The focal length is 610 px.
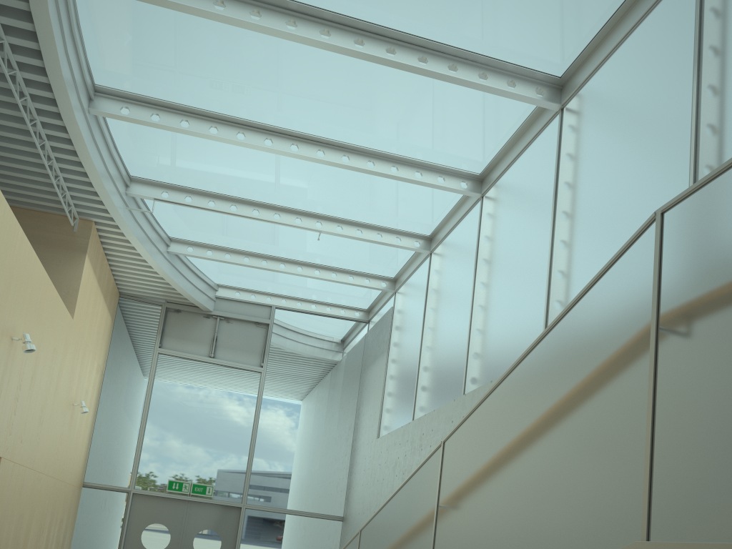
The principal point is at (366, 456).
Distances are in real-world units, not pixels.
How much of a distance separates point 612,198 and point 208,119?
443 cm

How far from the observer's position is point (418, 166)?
24.0ft

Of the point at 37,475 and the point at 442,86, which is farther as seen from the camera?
the point at 37,475

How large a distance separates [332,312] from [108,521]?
19.0 feet

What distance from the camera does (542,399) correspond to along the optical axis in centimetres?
234

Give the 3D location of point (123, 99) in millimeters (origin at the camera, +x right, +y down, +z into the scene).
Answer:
(-2566, -3777, 6421)

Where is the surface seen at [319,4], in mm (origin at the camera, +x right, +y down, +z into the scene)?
(-389, -3813, 5128)

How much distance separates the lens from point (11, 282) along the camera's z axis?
5.58m

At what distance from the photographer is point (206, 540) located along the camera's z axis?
36.4 feet

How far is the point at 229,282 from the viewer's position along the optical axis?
37.5ft

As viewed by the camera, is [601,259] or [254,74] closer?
[601,259]

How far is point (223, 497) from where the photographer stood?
442 inches

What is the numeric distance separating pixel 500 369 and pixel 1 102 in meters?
5.64

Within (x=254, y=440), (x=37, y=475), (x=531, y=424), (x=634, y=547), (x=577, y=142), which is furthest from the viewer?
(x=254, y=440)

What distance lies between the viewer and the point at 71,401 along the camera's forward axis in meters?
8.73

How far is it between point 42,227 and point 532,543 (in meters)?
8.37

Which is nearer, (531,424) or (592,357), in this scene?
(592,357)

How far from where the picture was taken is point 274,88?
6.18 m

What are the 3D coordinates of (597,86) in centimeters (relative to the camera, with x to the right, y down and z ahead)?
(203, -325, 533)

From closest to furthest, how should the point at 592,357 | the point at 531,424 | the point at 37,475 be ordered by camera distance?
the point at 592,357 → the point at 531,424 → the point at 37,475

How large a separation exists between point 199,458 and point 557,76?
26.8 ft

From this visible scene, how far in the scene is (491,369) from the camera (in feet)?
21.3

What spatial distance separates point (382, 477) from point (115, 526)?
484 cm
